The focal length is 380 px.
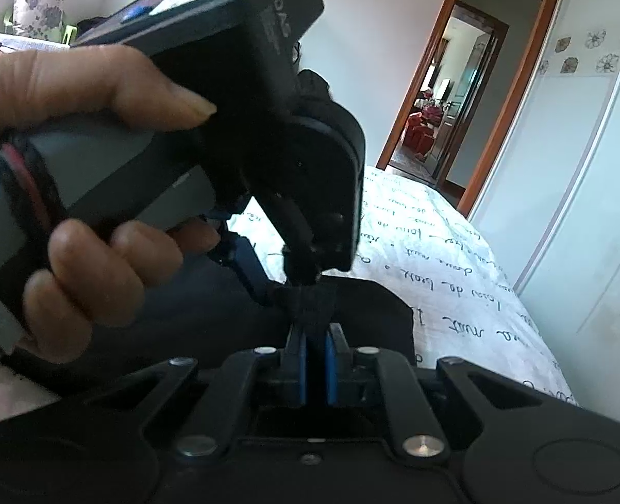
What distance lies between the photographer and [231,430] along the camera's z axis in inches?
2.39

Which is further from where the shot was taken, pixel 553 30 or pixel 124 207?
pixel 553 30

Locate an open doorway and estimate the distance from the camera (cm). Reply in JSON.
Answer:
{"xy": [453, 93], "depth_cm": 393.3}

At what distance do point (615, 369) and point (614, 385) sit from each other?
1.09 inches

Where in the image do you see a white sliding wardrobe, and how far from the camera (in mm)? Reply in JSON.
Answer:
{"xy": [618, 169], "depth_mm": 627}

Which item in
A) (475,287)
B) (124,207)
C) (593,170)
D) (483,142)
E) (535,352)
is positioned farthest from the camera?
(483,142)

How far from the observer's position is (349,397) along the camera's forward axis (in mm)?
92

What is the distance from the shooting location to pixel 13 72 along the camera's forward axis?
8.2cm

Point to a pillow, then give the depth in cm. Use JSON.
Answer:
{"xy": [37, 5], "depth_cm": 165.6}

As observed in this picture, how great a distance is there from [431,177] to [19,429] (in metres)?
4.272

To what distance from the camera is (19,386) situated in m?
0.152

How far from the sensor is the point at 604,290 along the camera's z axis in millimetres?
571

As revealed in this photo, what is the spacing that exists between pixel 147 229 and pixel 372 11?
2.770m

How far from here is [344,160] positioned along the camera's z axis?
15.9 cm

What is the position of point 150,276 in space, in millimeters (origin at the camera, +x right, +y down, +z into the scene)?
(-60, 9, 137)

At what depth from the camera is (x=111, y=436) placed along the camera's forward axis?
0.054m

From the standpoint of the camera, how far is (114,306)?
11.7 cm

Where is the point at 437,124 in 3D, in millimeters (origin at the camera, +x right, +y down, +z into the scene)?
(1466, -1462, 4096)

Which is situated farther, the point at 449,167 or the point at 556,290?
the point at 449,167

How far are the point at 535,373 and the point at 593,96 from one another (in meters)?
0.923

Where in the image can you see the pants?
[313, 303]
